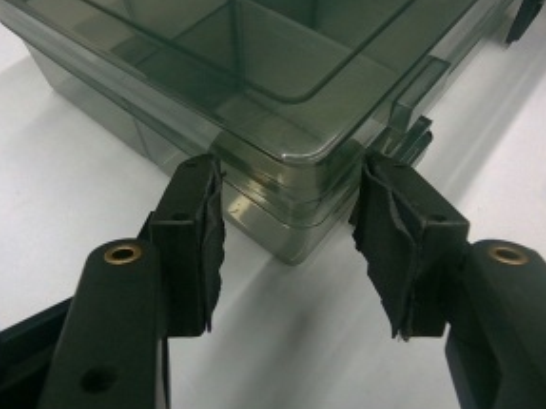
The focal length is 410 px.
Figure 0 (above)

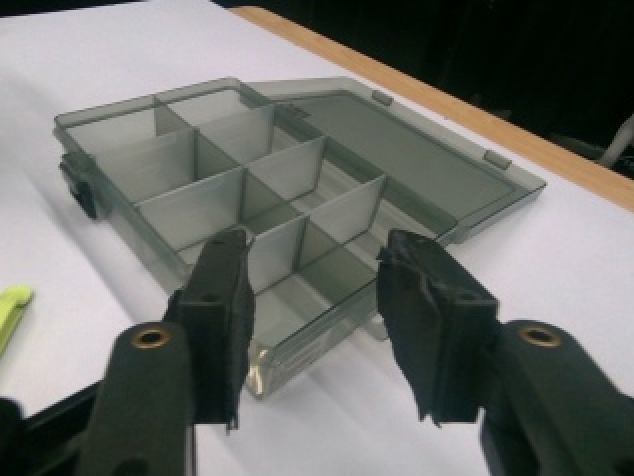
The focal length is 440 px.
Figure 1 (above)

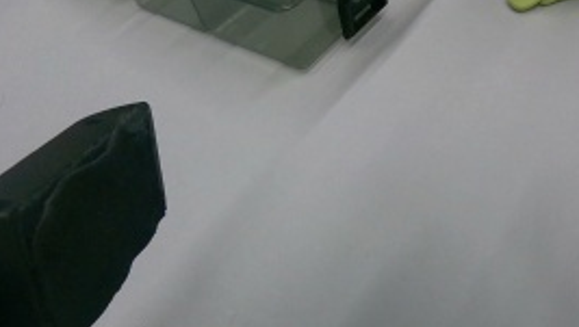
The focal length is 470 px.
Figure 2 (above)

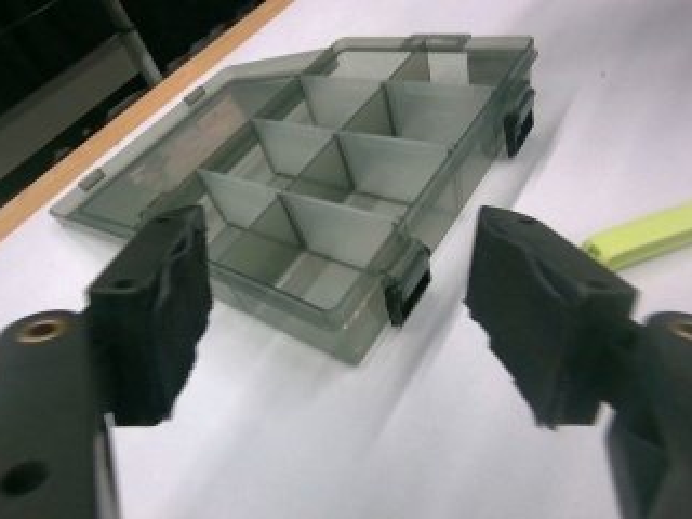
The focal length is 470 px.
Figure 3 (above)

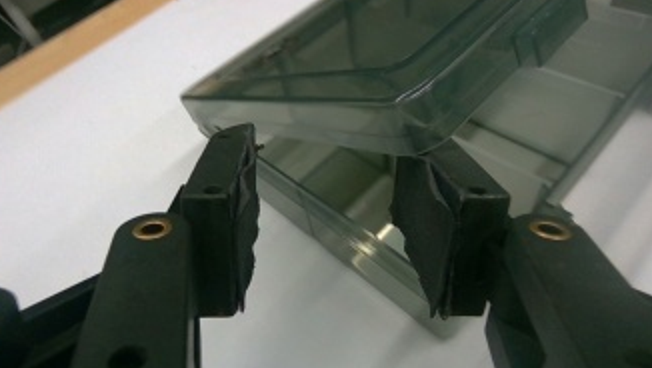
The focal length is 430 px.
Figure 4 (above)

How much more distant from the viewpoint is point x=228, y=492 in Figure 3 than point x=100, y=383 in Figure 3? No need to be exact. 105mm.
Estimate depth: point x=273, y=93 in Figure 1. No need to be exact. 364mm.
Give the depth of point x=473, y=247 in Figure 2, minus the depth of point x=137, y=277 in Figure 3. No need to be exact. 57mm.
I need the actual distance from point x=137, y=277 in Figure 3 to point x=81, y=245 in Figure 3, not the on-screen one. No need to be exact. 273mm.
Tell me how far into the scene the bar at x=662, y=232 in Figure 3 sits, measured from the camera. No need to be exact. 193mm.
